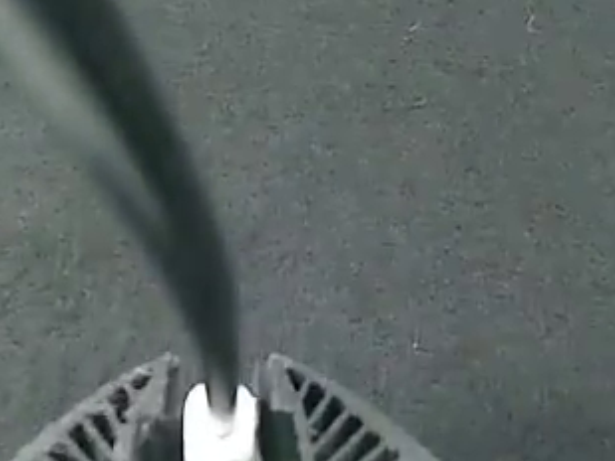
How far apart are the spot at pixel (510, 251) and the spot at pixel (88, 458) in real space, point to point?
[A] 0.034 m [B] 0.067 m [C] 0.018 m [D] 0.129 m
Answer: D
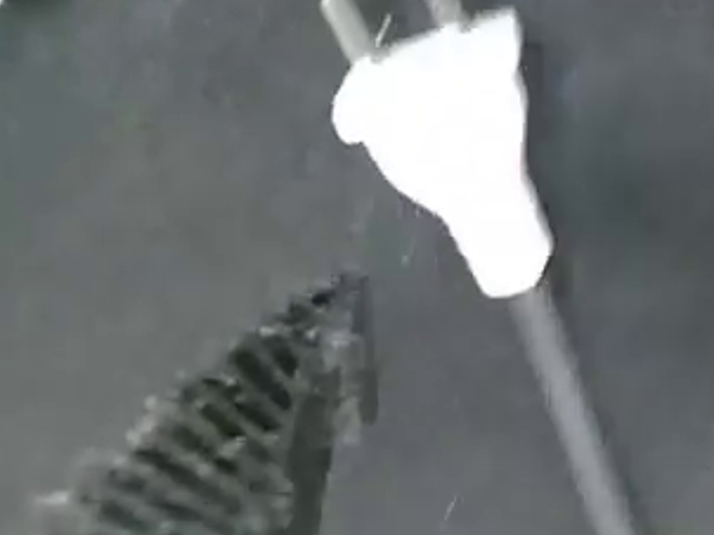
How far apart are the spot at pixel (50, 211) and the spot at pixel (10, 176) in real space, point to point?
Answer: 0.008 m
